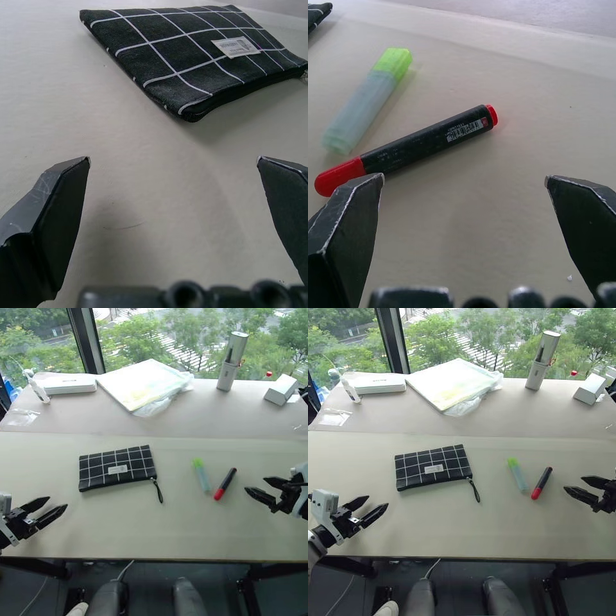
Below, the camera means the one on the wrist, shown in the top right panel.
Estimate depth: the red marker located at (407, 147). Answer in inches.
Close to 6.1 in.
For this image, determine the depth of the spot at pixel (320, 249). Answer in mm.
Approximately 54 mm.
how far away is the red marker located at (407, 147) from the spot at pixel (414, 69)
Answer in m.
They're about 0.081 m apart.
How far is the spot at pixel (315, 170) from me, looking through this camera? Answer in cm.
The depth is 15.9 cm.
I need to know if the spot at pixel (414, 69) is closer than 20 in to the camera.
yes
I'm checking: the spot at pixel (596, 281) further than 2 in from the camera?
yes
